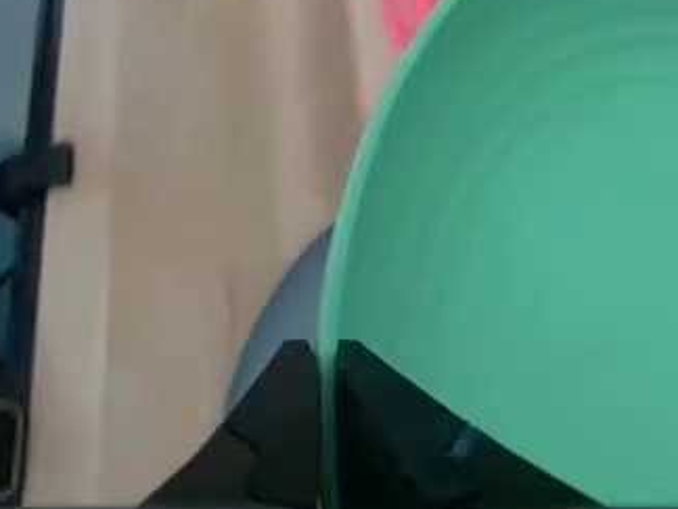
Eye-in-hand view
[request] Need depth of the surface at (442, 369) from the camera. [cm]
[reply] The camera is 13.4 centimetres from the surface at (442, 369).
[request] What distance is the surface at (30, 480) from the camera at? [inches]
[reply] Around 12.3 inches.
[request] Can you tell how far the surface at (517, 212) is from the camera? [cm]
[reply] I'd estimate 14.4 centimetres.
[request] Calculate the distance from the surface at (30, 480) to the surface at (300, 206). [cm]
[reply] 18.6 centimetres
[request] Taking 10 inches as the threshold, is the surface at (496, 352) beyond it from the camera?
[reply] no
